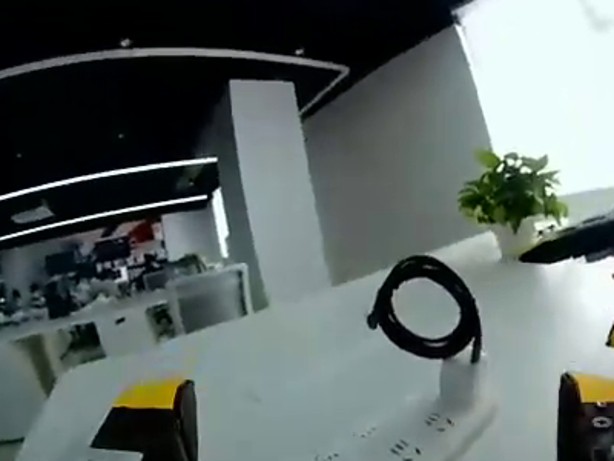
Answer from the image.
From where the picture was taken, the surface at (407, 262) is about 0.26 m away.
From where the picture was taken, the surface at (429, 262) is about 0.25 m away.
From where the picture was taken, the surface at (204, 146) is about 4.46 m away.
From where the picture was taken, the surface at (468, 79) is about 2.16 m away.
From where the picture was taken, the surface at (356, 252) is about 3.66 m away.
From where the picture was taken, the surface at (395, 112) is about 2.87 m away.
The z-distance from the camera to the surface at (604, 2) is 1.08 m.
The distance of the surface at (468, 79) from the surface at (604, 2) is about 1.34 m.
